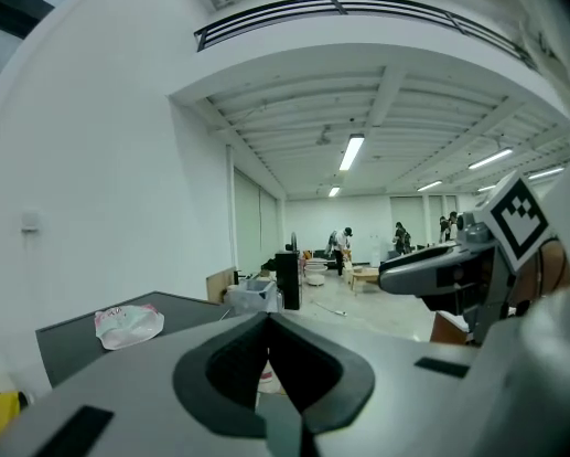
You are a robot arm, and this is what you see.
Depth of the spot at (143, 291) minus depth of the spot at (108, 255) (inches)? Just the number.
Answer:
8.1
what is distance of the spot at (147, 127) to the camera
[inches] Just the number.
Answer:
33.7
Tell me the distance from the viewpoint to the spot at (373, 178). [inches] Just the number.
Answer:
173.0
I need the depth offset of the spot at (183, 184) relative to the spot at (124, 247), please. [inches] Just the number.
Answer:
22.2
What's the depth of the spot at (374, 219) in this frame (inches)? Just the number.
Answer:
204.8
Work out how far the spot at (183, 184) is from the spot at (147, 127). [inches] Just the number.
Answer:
22.3
